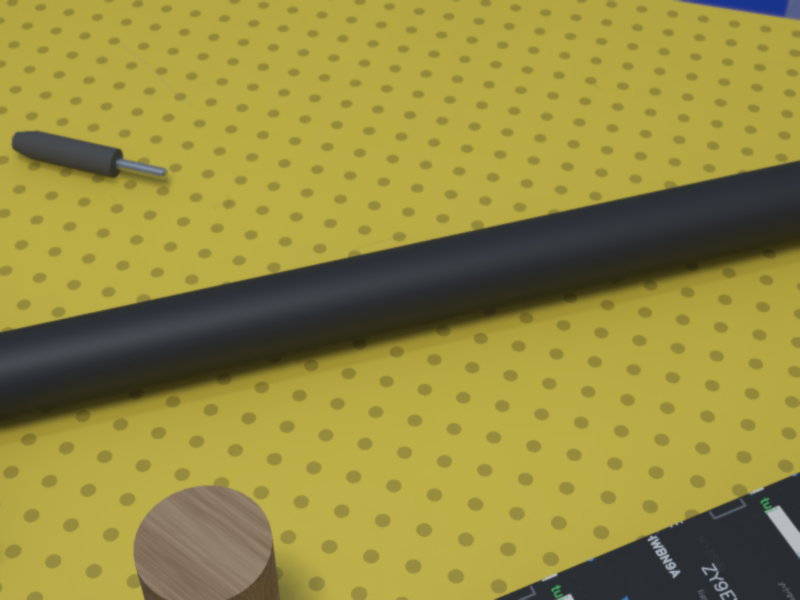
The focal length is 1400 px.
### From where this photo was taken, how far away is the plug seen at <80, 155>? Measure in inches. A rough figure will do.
roughly 18 in

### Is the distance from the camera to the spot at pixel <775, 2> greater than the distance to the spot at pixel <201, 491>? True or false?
true

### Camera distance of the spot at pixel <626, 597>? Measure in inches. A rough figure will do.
roughly 14 in

